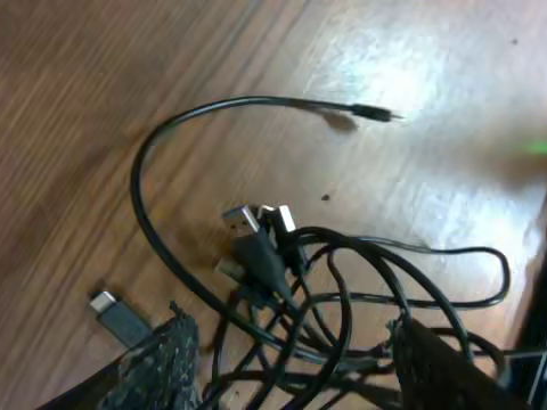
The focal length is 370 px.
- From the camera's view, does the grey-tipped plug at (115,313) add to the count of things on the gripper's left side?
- Yes
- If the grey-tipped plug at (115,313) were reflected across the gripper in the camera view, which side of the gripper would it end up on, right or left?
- Right
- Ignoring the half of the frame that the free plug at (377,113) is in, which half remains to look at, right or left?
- Left
